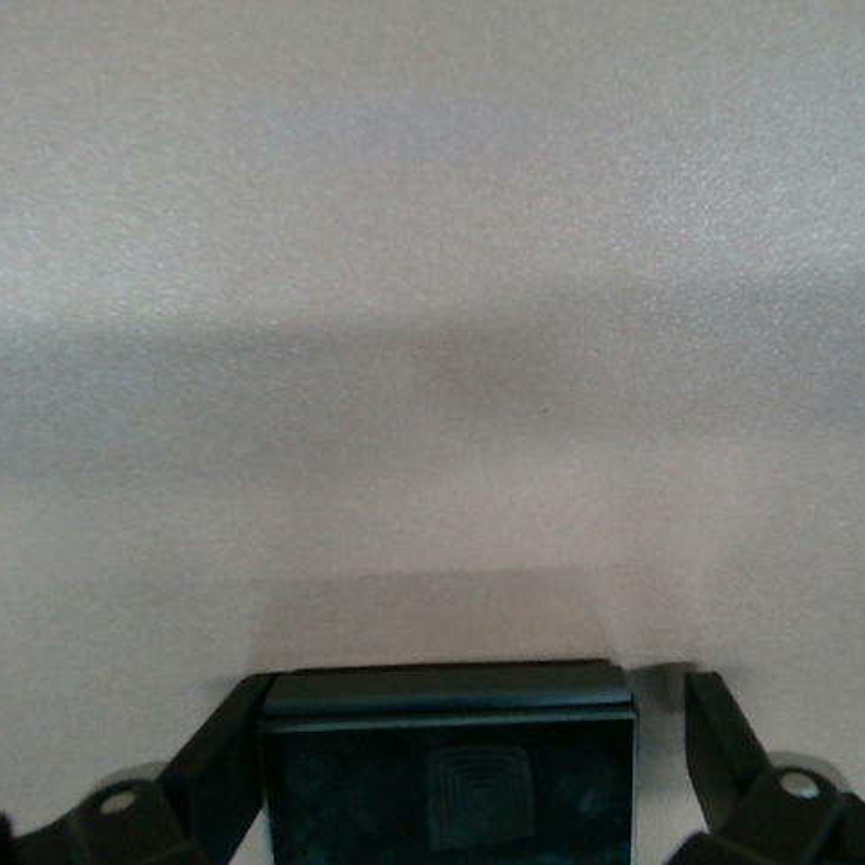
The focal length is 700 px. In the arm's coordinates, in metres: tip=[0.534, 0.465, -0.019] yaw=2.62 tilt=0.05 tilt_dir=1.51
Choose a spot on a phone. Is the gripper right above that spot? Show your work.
Phone: at (449, 766)
Where the gripper would land: (484, 689)
Error right in the picture ≈ -0.006 m
Error up in the picture ≈ 0.004 m
Picture right, in the arm's axes = (cos(yaw), sin(yaw)) = (cos(2.62), sin(2.62)) = (-0.867, 0.498)
Picture up, in the arm's axes = (-sin(yaw), cos(yaw)) = (-0.498, -0.867)
Move = error right × picture right + error up × picture up = -0.006 × (-0.867, 0.498) + 0.004 × (-0.498, -0.867) = (0.003, -0.006) m
New position = tip + move = (0.534, 0.465) + (0.003, -0.006) = (0.537, 0.459) m
Length of the move = √(0.003² + (-0.006)²) = 0.007 m
Lined up (within 0.02 m)? 0.007 < 0.02, so yes
